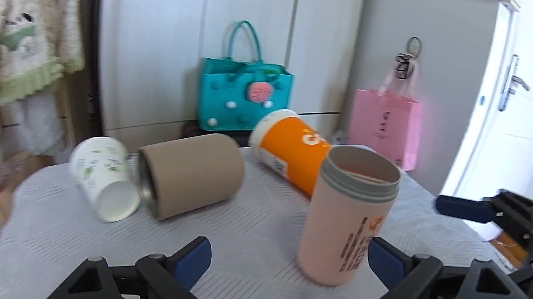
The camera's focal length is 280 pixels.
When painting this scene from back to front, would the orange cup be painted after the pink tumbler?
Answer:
no
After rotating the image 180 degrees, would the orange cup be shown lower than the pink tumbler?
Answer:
yes
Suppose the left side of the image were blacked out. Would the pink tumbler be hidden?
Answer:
no
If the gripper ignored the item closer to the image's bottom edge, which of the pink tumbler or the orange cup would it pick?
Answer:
the orange cup
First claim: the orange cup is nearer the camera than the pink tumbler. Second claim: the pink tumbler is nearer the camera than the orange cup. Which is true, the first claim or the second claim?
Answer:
the second claim
